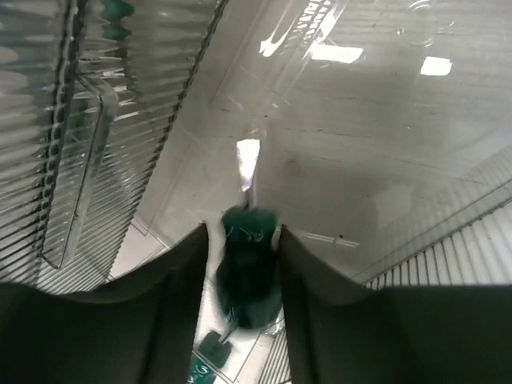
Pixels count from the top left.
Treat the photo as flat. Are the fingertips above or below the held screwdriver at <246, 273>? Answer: above
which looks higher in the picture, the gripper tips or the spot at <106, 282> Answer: the gripper tips
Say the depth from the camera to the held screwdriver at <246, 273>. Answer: 13 cm
